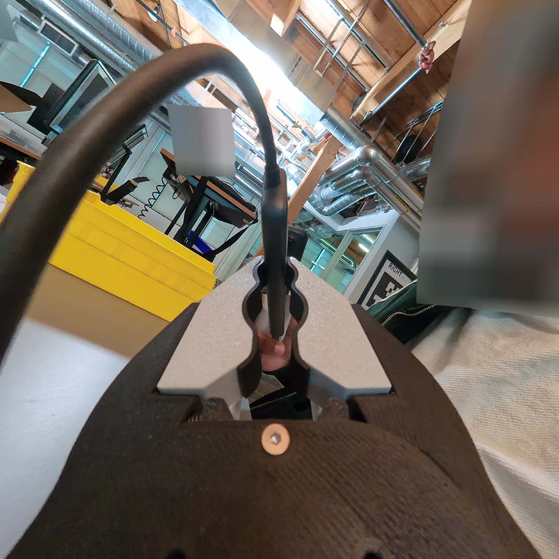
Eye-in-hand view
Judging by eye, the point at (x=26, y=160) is 2.1 m from the camera.
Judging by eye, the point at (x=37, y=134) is 4.7 m from the camera.
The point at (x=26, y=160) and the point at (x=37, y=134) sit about 4.2 m from each other.
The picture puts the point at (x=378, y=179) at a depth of 2.7 m.
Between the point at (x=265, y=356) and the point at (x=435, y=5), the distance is 3.1 m.
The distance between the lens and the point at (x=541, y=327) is 0.2 m.
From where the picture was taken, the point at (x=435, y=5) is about 1.9 m away.
